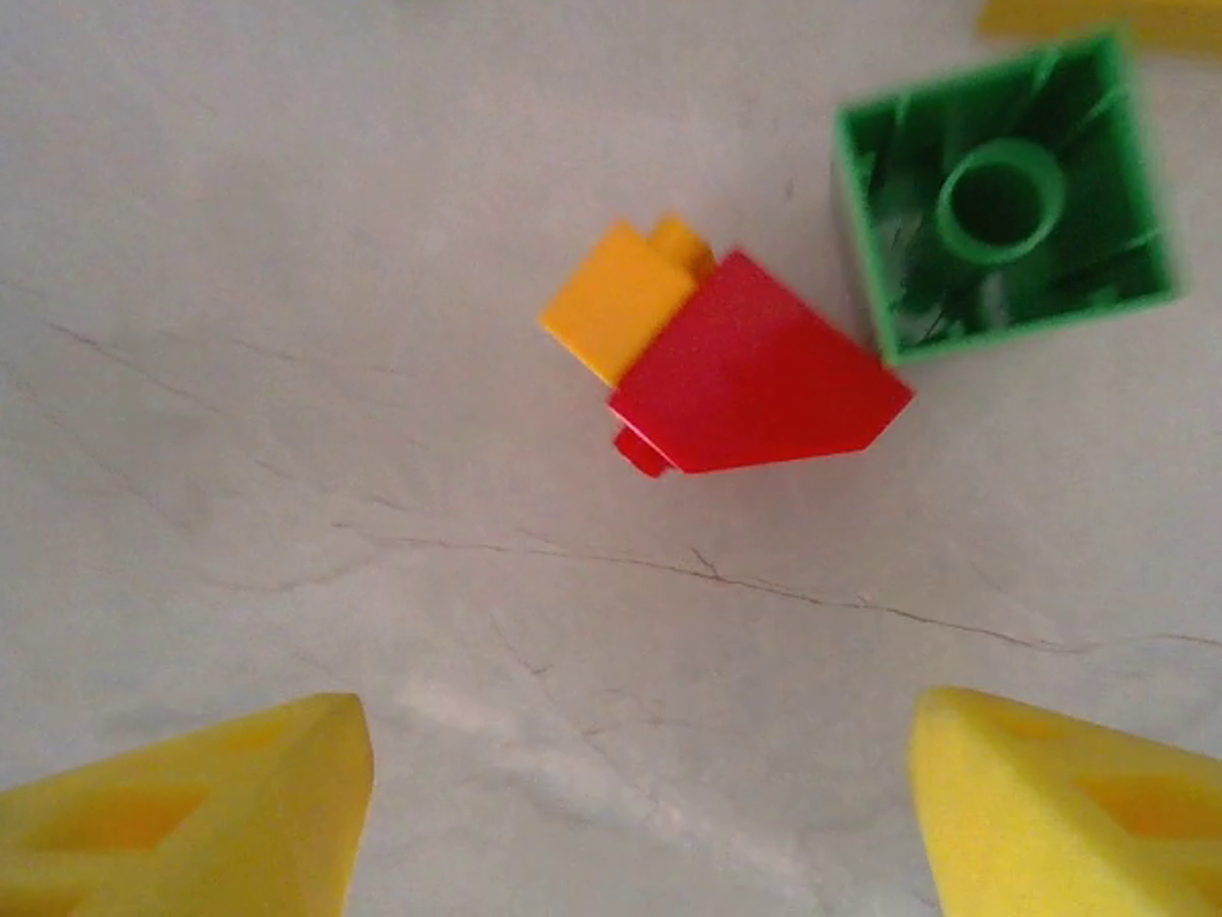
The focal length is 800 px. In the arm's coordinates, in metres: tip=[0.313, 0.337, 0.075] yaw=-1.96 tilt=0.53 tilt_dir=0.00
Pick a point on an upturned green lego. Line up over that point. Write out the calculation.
Upturned green lego: at (1001, 206)
Spot straight below the gripper: (700, 634)
Offset right in the picture ≈ 0.045 m
Offset up in the picture ≈ 0.063 m
Picture right, in the arm's axes = (cos(yaw), sin(yaw)) = (cos(-1.96), sin(-1.96)) = (-0.379, -0.925)
Picture up, in the arm's axes = (-sin(yaw), cos(yaw)) = (0.925, -0.379)
Move = offset right × picture right + offset up × picture up = 0.045 × (-0.379, -0.925) + 0.063 × (0.925, -0.379) = (0.041, -0.066) m
Goal = tip + move = (0.313, 0.337) + (0.041, -0.066) = (0.354, 0.271) m
Distance to move = √(0.041² + (-0.066)²) = 0.078 m
Lined up before moving (within 0.02 m)? 0.078 ≥ 0.02, so no
